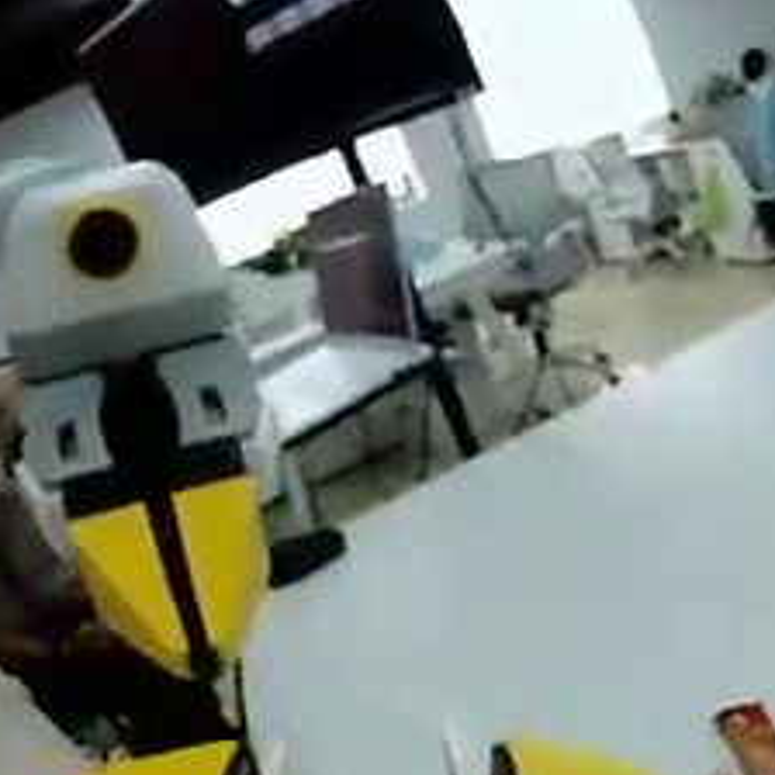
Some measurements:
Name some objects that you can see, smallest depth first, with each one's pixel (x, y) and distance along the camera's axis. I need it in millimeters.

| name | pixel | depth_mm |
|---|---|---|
| white desk | [337, 378] | 1084 |
| white office chair | [524, 205] | 3142 |
| white office chair | [627, 198] | 4348 |

